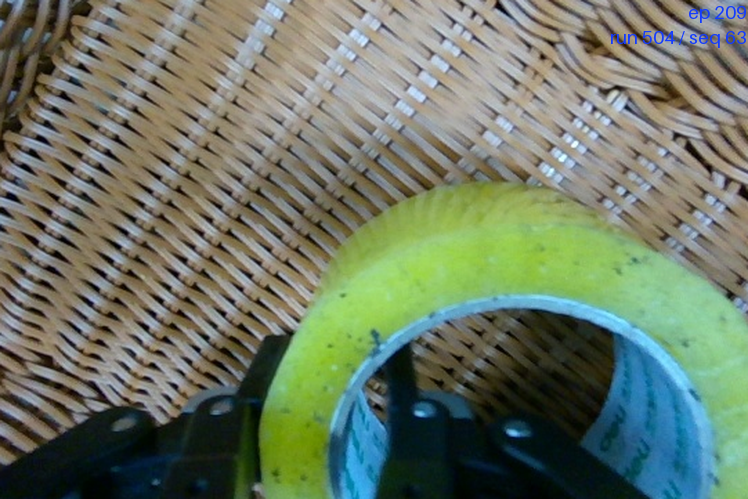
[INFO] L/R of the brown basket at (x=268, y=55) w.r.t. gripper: Left
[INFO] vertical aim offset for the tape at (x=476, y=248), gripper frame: Up by 55 mm
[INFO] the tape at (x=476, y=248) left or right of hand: Right
